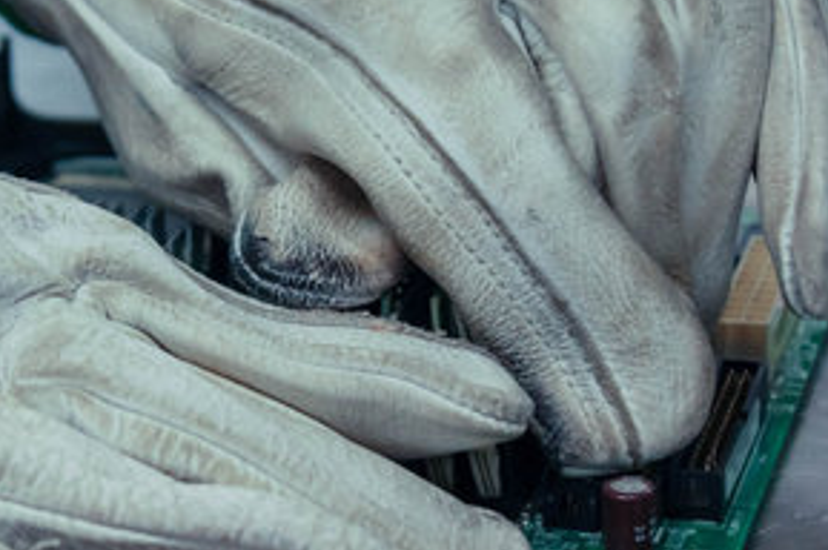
Input: distance from pixel (199, 121) to the black connector located at (720, 445), in metres?
Output: 0.120 meters
Input: Depth reading at pixel (623, 30), in metres?
Output: 0.731 meters
Input: Give the depth of the black connector located at (720, 445) relative to the camera. (Unit: metres)
Output: 0.730 meters
Input: How far does the camera sit from pixel (631, 519), in metres?
Output: 0.699 meters
Input: What is the direct line distance between pixel (631, 519) and pixel (27, 133), in metres?
Output: 0.228 meters
Input: i need the depth for pixel (27, 133)
(Unit: metres)
Output: 0.887 meters
